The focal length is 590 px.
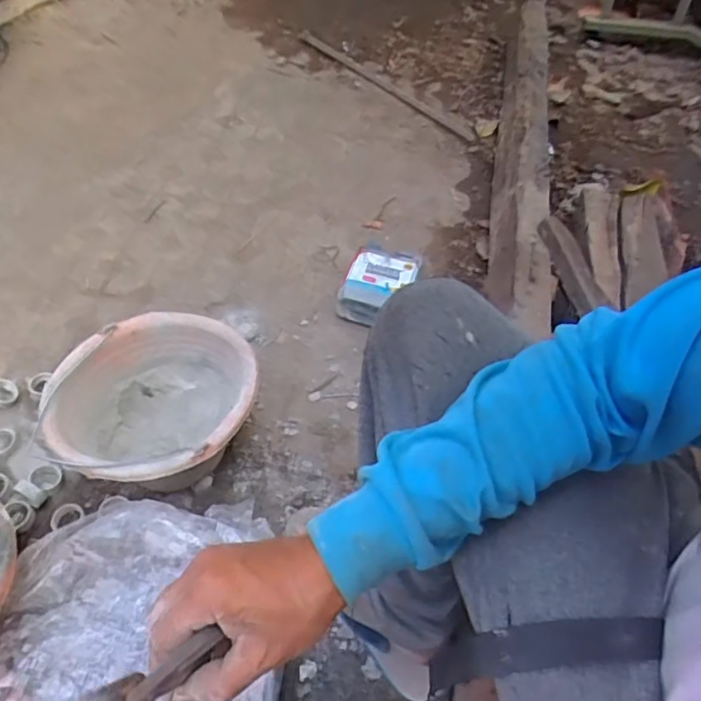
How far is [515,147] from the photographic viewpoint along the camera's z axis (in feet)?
3.782

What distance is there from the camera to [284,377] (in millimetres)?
976

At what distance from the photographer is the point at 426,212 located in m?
1.216

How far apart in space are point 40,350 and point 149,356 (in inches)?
10.33

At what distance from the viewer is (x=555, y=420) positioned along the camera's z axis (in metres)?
0.385

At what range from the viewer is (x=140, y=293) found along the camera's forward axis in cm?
107.8

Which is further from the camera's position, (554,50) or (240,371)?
(554,50)

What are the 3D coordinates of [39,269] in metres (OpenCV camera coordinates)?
(-0.569, -0.149, 1.074)

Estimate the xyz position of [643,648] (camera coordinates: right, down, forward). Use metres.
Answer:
(0.192, 0.195, 0.384)

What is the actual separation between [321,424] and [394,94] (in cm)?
94.0

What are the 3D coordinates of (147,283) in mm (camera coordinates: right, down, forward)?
(-375, -125, 1085)

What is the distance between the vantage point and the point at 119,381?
83.8 cm

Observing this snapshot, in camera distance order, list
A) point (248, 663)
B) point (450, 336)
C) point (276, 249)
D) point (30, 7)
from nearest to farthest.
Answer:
point (248, 663)
point (450, 336)
point (276, 249)
point (30, 7)

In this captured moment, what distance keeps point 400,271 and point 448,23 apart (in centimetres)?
89.3

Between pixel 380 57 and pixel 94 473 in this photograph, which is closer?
pixel 94 473

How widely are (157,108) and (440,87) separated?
0.697m

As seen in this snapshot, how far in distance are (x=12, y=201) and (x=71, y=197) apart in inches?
4.52

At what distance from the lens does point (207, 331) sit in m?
0.834

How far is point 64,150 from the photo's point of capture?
137.8 centimetres

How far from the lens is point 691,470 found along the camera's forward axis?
0.482 meters

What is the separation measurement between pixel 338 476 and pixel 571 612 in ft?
1.640

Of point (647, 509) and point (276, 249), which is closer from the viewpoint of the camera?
point (647, 509)

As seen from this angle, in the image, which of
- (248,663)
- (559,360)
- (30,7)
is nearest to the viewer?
(248,663)
